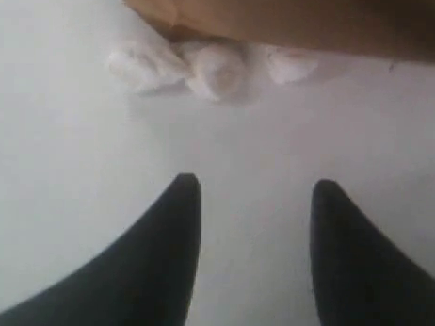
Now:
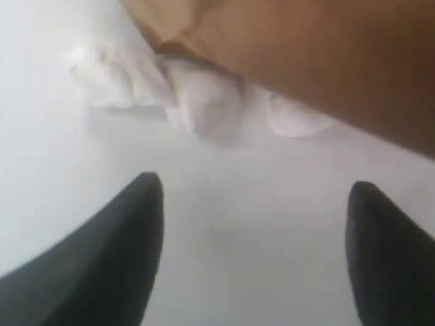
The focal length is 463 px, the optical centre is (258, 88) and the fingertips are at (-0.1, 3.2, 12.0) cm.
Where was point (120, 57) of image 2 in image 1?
[143, 50]
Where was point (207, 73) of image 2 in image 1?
[213, 47]
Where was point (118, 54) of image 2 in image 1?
[142, 48]
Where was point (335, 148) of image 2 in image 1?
[332, 84]
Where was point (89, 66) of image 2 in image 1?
[123, 63]
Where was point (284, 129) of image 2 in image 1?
[282, 77]
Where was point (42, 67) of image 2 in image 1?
[88, 72]
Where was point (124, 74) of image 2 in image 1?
[150, 63]
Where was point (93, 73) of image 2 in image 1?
[127, 68]
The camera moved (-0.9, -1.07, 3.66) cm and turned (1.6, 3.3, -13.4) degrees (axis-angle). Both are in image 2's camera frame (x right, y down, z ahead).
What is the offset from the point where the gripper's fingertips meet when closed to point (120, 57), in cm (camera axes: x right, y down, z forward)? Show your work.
Same point in image 1: (143, 50)
Lens distortion: small
With the camera's turn undone = (143, 50) rotated by (-1.6, -3.3, 13.4) degrees = (126, 33)
Disparity in y = 33 - 57 = -24 px
Pixels from centre = 33 - 88 = -55 px
Depth = (focal length * move down - pixels from centre * move ahead) / disparity = (463 * (-1.07) - (-55) * 3.66) / (-24) = (-495.41 - (-201.3)) / (-24) = -294.11 / (-24) = 12.3 cm
Right of the camera = (x - centre x) * depth / focal length = (120 - 258) * 12.3 / 463 = -3.7 cm
Down from the camera = (y - centre y) * depth / focal length = (57 - 88) * 12.3 / 463 = -0.8 cm
From the fingertips = (right, down, depth) - fingertips = (-3.7, -0.8, 12.3) - (-0.1, 3.2, 12.0) = (-3.6, -4.0, 0.3) cm
If I closed now, would that point be between the fingertips? no
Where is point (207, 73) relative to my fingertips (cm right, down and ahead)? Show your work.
Same point in image 1: (213, 47)
Lens distortion: small
With the camera's turn undone = (213, 47) rotated by (-1.6, -3.3, 13.4) degrees = (196, 47)
Disparity in y = 47 - 73 = -26 px
Pixels from centre = 47 - 88 = -41 px
Depth = (focal length * move down - pixels from centre * move ahead) / disparity = (463 * (-1.07) - (-41) * 3.66) / (-26) = (-495.41 - (-150.06)) / (-26) = -345.35 / (-26) = 13.3 cm
Right of the camera = (x - centre x) * depth / focal length = (207 - 258) * 13.3 / 463 = -1.5 cm
Down from the camera = (y - centre y) * depth / focal length = (73 - 88) * 13.3 / 463 = -0.4 cm
From the fingertips = (right, down, depth) - fingertips = (-1.5, -0.4, 13.3) - (-0.1, 3.2, 12.0) = (-1.4, -3.6, 1.3) cm
If I closed now, would that point be between the fingertips? no
